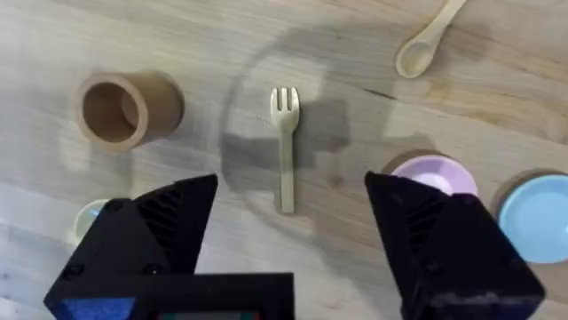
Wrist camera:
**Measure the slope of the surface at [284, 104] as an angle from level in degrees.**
4

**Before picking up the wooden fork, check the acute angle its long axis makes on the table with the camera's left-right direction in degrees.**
89

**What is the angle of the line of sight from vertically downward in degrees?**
15

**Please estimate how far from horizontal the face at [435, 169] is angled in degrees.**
19

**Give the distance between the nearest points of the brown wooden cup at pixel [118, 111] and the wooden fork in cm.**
7.8

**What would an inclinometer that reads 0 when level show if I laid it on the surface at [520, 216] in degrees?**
6

